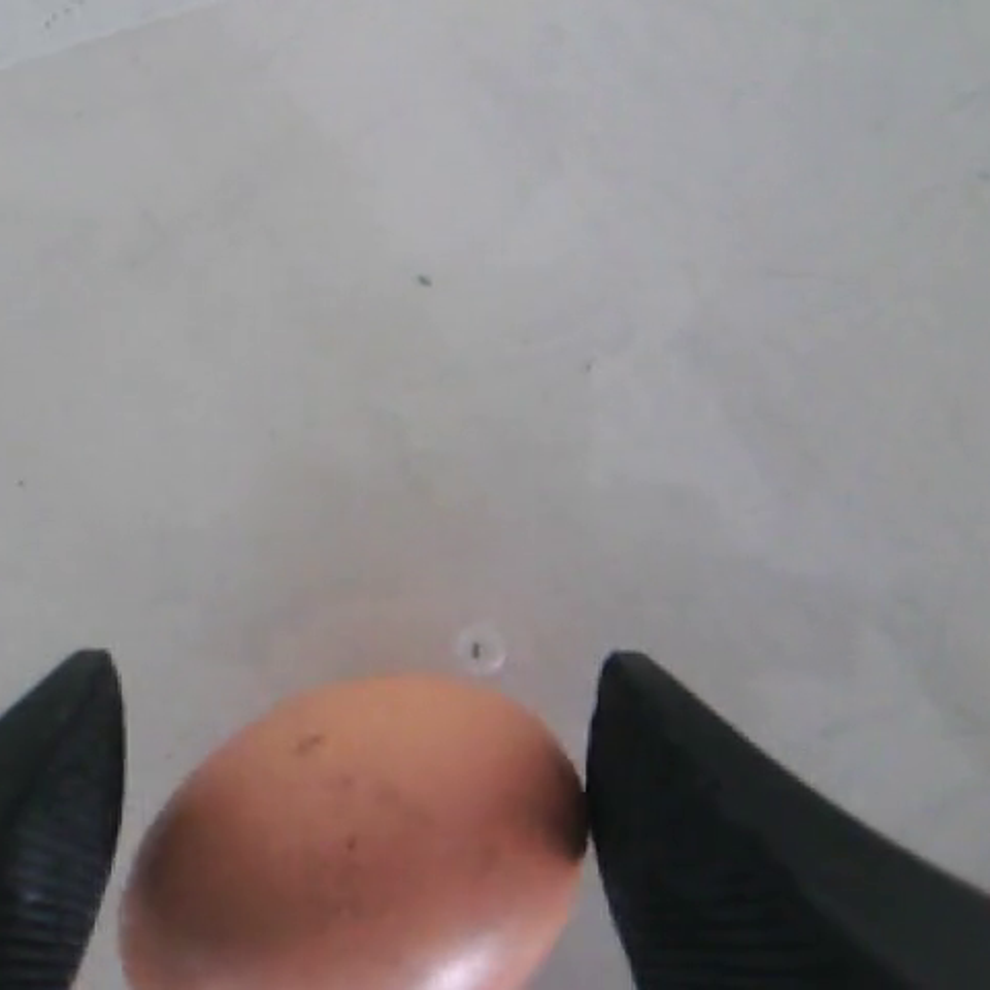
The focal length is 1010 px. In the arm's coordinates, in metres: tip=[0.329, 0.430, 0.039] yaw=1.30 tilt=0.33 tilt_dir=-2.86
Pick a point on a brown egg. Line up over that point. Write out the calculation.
Brown egg: at (380, 836)
Where the gripper would land: (361, 723)
Gap right in the image ≈ 0.005 m
Gap up in the image ≈ -0.006 m
Image right, in the arm's axes = (cos(yaw), sin(yaw)) = (cos(1.30), sin(1.30)) = (0.267, 0.964)
Image up, in the arm's axes = (-sin(yaw), cos(yaw)) = (-0.964, 0.267)
Move = gap right × image right + gap up × image up = 0.005 × (0.267, 0.964) + (-0.006) × (-0.964, 0.267) = (0.007, 0.003) m
Target = tip + move = (0.329, 0.430) + (0.007, 0.003) = (0.336, 0.433) m
Length of the move = √(0.007² + 0.003²) = 0.008 m
Lined up to begin with (within 0.02 m)? 0.008 < 0.02, so yes
